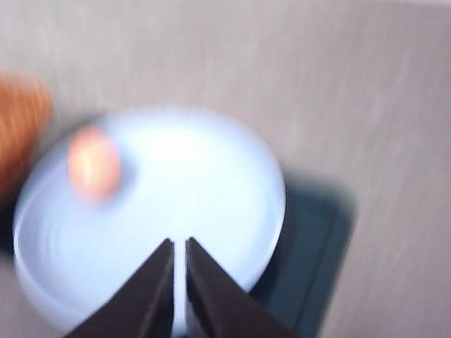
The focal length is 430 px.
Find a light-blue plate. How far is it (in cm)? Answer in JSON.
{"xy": [202, 179], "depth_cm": 36.7}
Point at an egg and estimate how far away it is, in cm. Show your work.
Location: (95, 162)
Opposite edges: (68, 164), (120, 164)
Apparent size = 120 - 68 = 52 px
Actual size ≈ 4.3 cm
Depth = focal length · actual size / apparent size = 430 · 4.3 / 52 = 35.6 cm
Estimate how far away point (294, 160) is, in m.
0.389
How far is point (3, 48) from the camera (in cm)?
59.3
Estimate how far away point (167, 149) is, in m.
0.389
